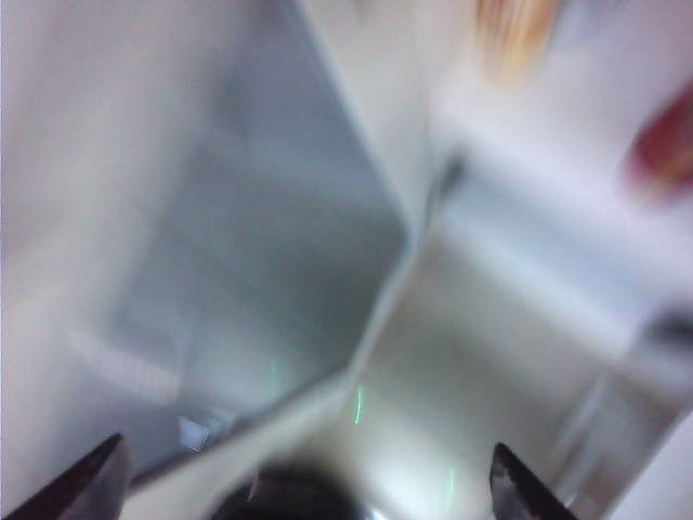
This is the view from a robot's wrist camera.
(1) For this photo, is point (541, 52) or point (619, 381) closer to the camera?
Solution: point (541, 52)
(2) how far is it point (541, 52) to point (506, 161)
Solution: approx. 105 millimetres
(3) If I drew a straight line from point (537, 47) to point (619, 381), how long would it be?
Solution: approx. 537 millimetres
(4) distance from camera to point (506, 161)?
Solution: approx. 467 millimetres
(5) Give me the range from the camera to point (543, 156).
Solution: approx. 459 millimetres
